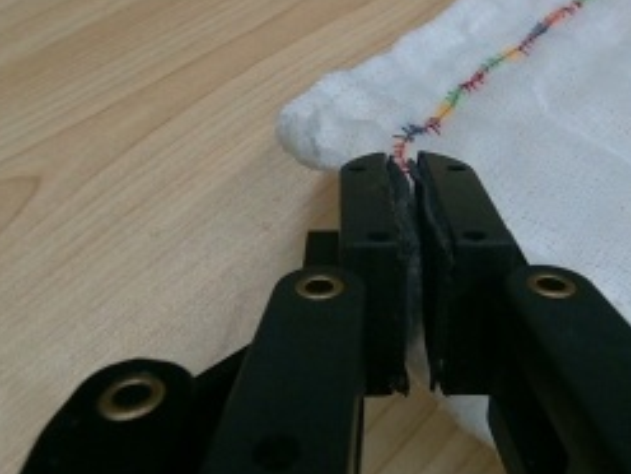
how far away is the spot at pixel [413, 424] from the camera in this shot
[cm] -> 12
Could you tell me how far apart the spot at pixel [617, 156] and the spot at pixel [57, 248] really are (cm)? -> 15
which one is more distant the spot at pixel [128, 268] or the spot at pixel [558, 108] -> spot at pixel [558, 108]
